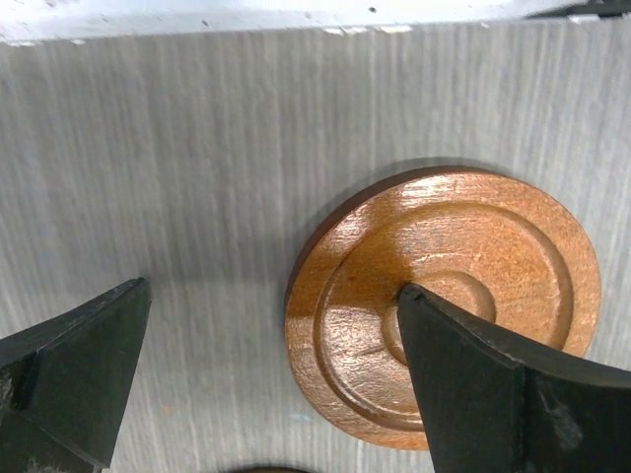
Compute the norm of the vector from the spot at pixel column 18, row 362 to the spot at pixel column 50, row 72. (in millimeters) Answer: distance from the spot at pixel column 18, row 362 to the spot at pixel column 50, row 72 is roughly 89 millimeters
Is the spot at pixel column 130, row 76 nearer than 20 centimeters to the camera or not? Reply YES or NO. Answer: YES
